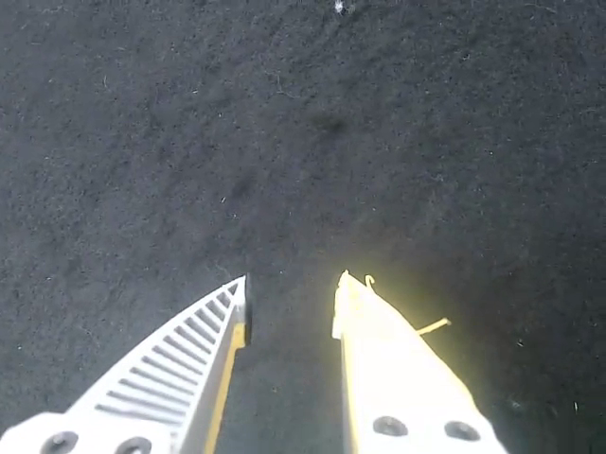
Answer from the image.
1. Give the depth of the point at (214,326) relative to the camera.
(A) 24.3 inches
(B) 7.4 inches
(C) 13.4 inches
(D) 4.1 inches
(D)
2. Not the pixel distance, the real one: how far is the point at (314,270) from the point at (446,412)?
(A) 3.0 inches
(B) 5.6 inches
(B)
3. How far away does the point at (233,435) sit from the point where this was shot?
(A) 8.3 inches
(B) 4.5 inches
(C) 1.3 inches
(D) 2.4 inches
(A)
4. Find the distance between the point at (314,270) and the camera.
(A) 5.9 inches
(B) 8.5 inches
(B)
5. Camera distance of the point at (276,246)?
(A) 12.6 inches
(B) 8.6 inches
(B)
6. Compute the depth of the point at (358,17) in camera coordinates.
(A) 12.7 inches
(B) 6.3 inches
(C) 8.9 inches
(C)
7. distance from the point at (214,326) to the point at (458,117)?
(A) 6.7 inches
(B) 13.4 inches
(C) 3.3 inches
(A)
